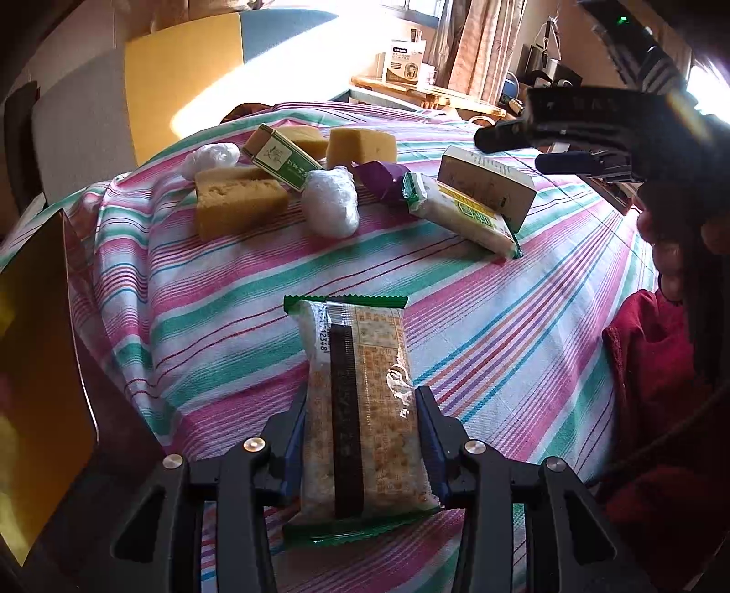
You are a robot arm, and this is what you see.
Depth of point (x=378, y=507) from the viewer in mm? 81 mm
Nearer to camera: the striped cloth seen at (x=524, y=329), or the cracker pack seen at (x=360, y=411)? the cracker pack
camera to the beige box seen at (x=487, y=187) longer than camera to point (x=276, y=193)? yes
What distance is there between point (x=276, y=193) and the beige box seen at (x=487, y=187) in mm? 190 mm
